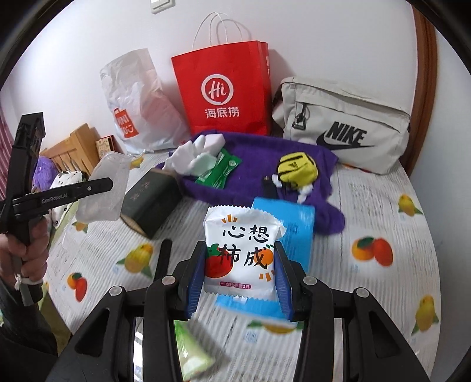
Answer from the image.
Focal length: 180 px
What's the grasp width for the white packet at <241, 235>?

About 4.2 centimeters

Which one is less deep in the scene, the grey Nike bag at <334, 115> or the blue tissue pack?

The blue tissue pack

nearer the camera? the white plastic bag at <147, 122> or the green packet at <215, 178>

The green packet

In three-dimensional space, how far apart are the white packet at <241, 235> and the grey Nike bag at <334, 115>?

About 35.1 centimeters

